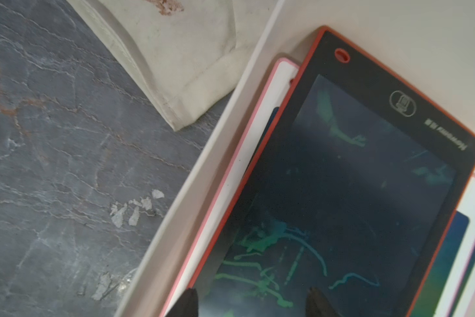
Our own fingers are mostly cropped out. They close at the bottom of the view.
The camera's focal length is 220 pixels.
the dark tablet at [336, 220] lateral offset relative to the gripper: right: 5.9 centimeters
tool tip to the dark tablet at [336, 220] along axis: 5.5 centimeters
